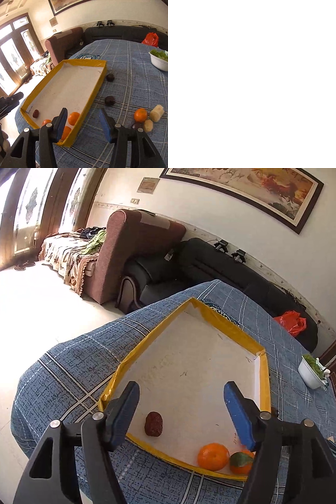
(1) What's the length of the vector from the dark red date near (153, 424) to the green leaf near (240, 461), in centimeters? Answer in JSON.
Solution: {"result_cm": 12.3}
(2) Could you figure out which of the yellow-rimmed white tray near (262, 372) and the dark red date near (153, 424) is farther away? Answer in JSON.
Solution: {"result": "yellow-rimmed white tray"}
(3) Checking: how far is the surface at (139, 258) from the yellow-rimmed white tray near (262, 372), in centimeters? Answer in JSON.
Solution: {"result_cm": 133.5}
(4) Guess how far the surface at (78, 333) is from the lens. Report lengths in centimeters. Answer in JSON.
Solution: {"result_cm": 113.4}
